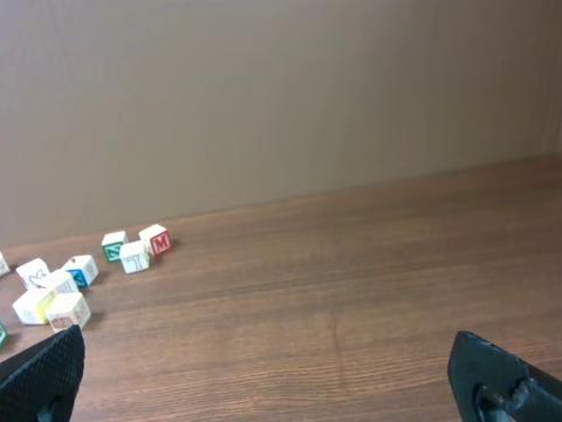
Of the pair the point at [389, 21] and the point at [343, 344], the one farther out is the point at [389, 21].
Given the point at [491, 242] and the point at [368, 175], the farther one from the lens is the point at [368, 175].
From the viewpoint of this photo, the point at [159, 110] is 56cm away.
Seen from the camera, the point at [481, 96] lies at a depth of 60cm.
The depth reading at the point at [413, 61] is 57cm.
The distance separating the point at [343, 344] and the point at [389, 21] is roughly 45cm.
